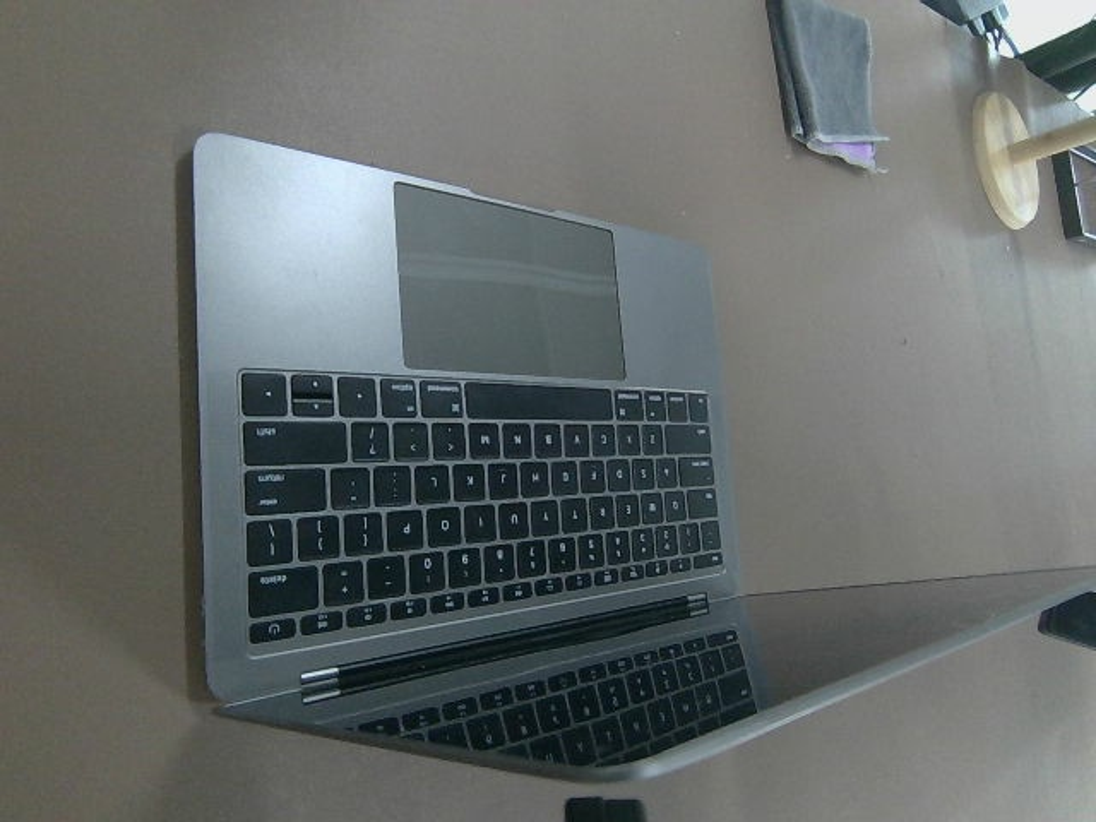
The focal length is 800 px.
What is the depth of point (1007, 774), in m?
0.69
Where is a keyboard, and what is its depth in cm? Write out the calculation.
Pixel: (405, 500)
Opposite edges: (476, 381), (486, 610)
Size in pixels = √((486 - 476)² + (610 - 381)²) = 229 px
Physical size ≈ 10.4 cm
Distance = focal length × physical size / size in pixels = 800 × 10.4 / 229 = 36.3 cm
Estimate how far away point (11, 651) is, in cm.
25.2
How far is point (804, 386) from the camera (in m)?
0.56
